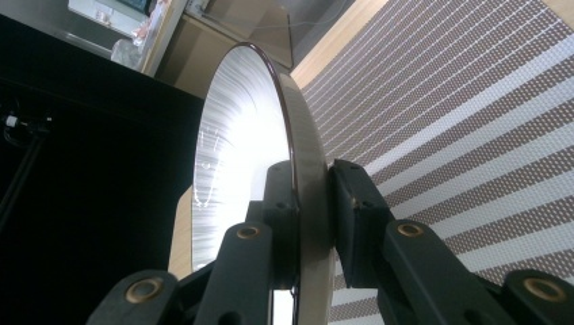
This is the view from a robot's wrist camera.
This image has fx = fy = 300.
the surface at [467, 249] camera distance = 17.6 cm.
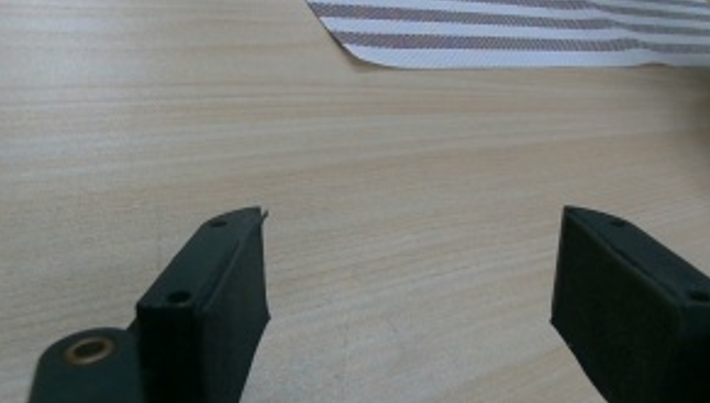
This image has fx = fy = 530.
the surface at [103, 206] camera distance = 14.1 cm.
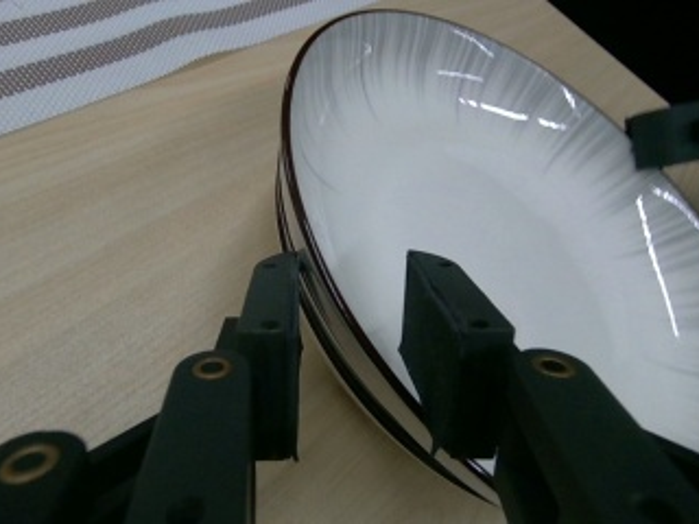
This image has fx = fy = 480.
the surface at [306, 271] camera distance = 10.8 cm.
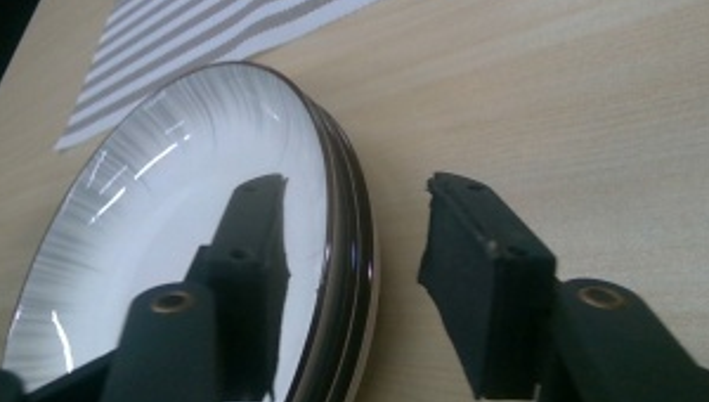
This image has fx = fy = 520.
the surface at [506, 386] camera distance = 8.0 cm.
